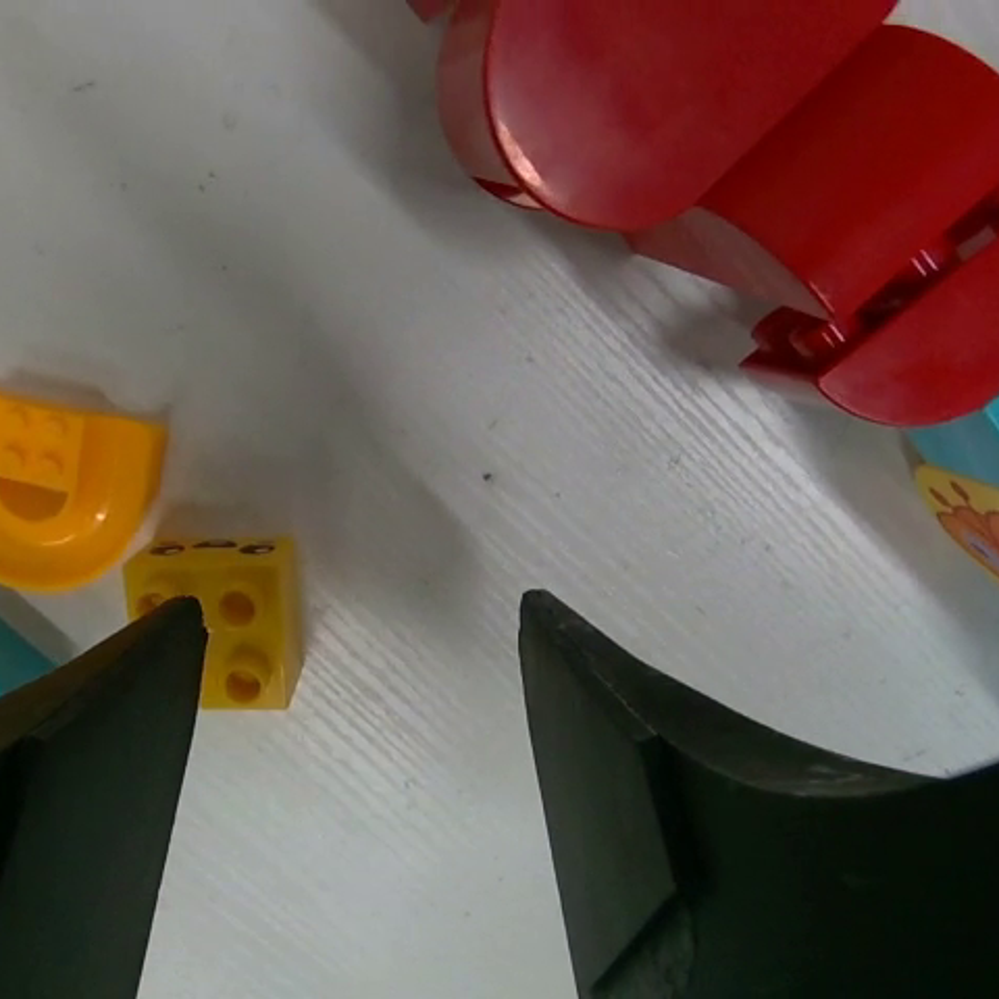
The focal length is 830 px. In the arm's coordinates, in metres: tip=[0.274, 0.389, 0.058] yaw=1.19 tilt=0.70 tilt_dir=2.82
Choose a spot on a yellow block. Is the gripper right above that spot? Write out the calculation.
Yellow block: at (244, 581)
Going straight down, the gripper lands at: (371, 570)
Error right in the picture ≈ -0.024 m
Error up in the picture ≈ 0.002 m
Picture right, in the arm's axes = (cos(yaw), sin(yaw)) = (cos(1.19), sin(1.19)) = (0.372, 0.928)
Picture up, in the arm's axes = (-sin(yaw), cos(yaw)) = (-0.928, 0.372)
Move = error right × picture right + error up × picture up = -0.024 × (0.372, 0.928) + 0.002 × (-0.928, 0.372) = (-0.011, -0.022) m
Target = tip + move = (0.274, 0.389) + (-0.011, -0.022) = (0.263, 0.367) m
Length of the move = √((-0.011)² + (-0.022)²) = 0.025 m
Lined up (within 0.02 m)? 0.025 ≥ 0.02, so no
